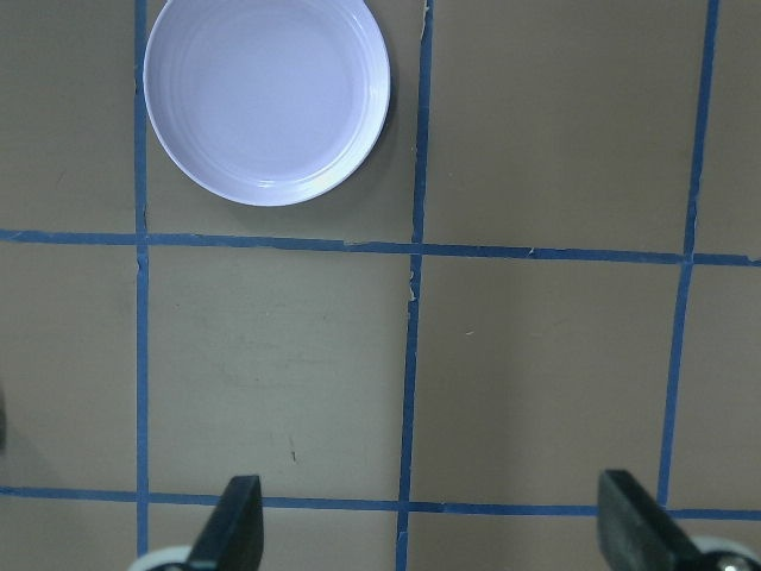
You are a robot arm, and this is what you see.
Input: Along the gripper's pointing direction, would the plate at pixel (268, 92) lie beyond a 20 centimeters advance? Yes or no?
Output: yes
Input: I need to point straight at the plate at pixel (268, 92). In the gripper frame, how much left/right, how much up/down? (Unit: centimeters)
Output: You'd move 11 centimeters to the left and 19 centimeters up.
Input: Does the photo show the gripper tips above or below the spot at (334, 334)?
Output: In the photo, the gripper tips are below the spot at (334, 334).
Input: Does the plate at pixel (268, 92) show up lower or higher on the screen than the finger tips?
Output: The plate at pixel (268, 92) is higher in the picture.
